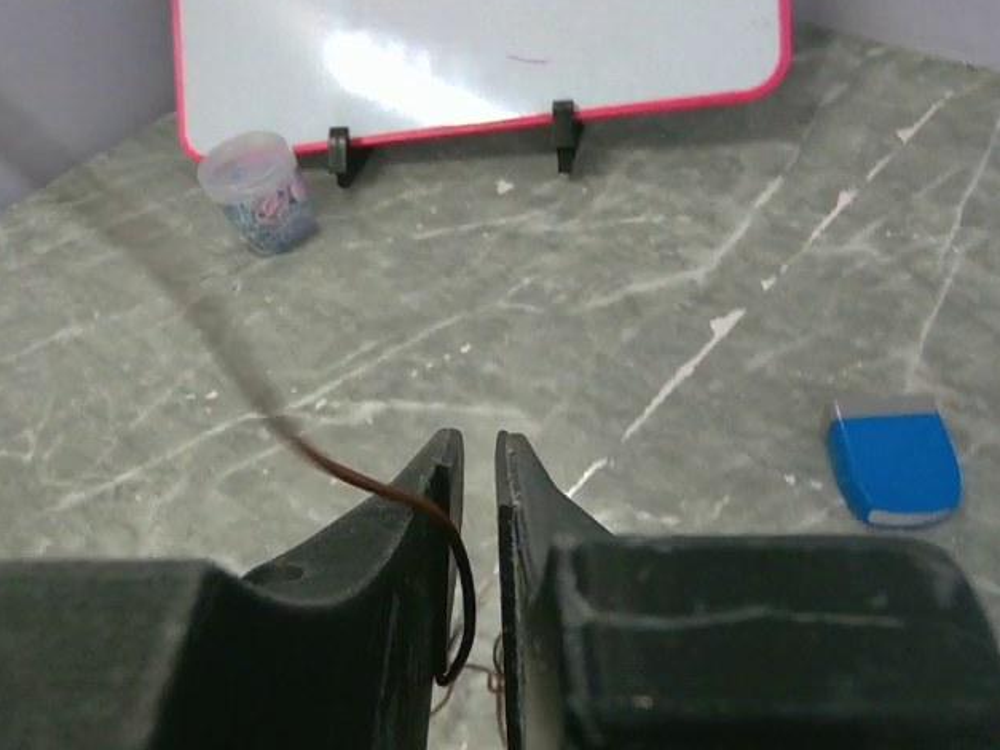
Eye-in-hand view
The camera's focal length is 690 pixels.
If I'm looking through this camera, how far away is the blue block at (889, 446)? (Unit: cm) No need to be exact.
Approximately 28 cm.

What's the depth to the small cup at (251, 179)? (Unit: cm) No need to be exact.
I'd say 42 cm.

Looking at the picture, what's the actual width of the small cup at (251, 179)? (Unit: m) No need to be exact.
It's about 0.05 m across.

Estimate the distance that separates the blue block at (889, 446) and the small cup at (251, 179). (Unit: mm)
Close to 368 mm.

